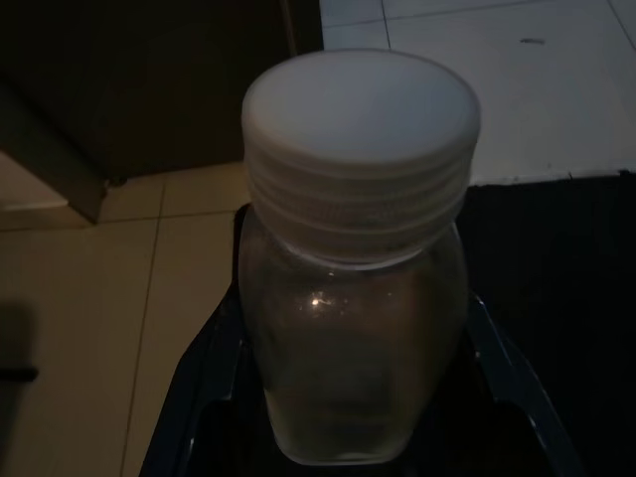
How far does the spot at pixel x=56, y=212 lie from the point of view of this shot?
It's 87cm away.
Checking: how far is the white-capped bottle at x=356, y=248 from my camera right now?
Estimated at 6cm.
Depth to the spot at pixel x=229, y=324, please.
Maybe 7cm.
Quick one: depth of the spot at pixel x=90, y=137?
The camera is 83cm from the spot at pixel x=90, y=137.
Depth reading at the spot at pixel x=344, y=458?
I'd say 10cm.
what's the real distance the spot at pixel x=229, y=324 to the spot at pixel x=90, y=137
The distance is about 91cm.
